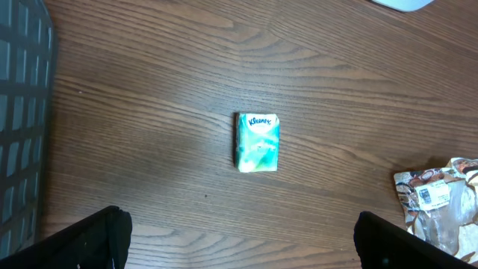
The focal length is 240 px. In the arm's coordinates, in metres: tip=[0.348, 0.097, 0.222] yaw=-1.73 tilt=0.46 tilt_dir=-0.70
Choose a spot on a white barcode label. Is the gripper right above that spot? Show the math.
White barcode label: pixel (434, 191)
Spot straight below the gripper: (196, 148)
Error right in the image ≈ 0.364 m
Error up in the image ≈ -0.072 m
Image right, in the arm's axes = (cos(yaw), sin(yaw)) = (cos(-1.73), sin(-1.73)) = (-0.159, -0.987)
Image up, in the arm's axes = (-sin(yaw), cos(yaw)) = (0.987, -0.159)
Move = error right * image right + error up * image up = 0.364 * (-0.159, -0.987) + (-0.072) * (0.987, -0.159) = (-0.129, -0.348) m
Target = tip + move = (0.348, 0.097) + (-0.129, -0.348) = (0.219, -0.251) m
Length of the move = sqrt((-0.129)^2 + (-0.348)^2) = 0.371 m
Lined up (within 0.02 m)? 0.371 >= 0.02, so no
